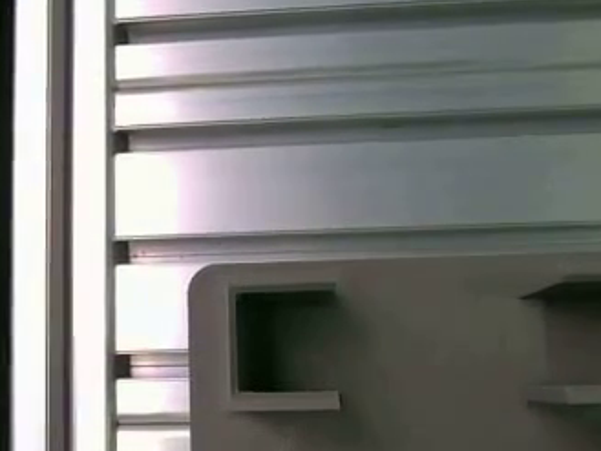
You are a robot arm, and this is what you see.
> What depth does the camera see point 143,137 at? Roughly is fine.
Roughly 260 mm from the viewpoint.
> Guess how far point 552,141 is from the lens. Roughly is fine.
It's 257 mm away.
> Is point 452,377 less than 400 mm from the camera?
yes
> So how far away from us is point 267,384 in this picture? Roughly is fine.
The camera is 233 mm from point 267,384.
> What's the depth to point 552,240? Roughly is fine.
About 252 mm from the camera.
